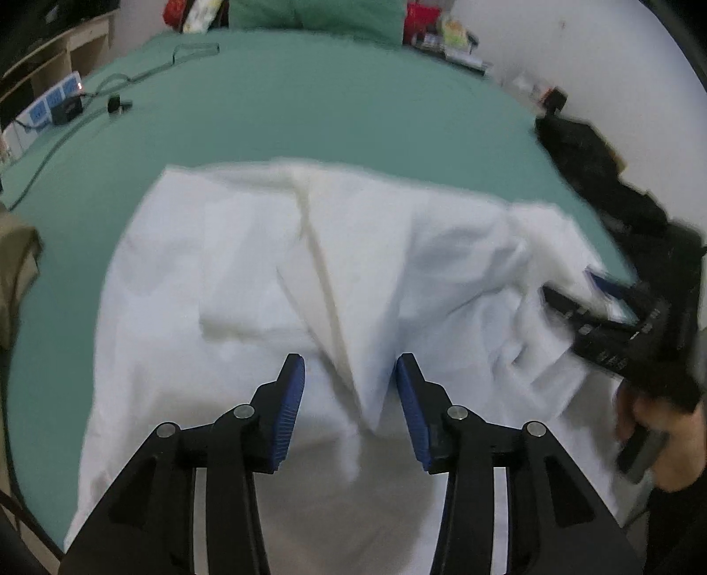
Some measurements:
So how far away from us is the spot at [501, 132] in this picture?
410 mm
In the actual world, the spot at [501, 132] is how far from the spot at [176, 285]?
574 mm
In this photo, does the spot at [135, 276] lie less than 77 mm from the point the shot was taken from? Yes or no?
no
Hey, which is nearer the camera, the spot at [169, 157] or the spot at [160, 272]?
the spot at [160, 272]
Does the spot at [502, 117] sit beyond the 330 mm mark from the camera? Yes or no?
yes
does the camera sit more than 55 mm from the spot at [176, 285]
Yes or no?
yes
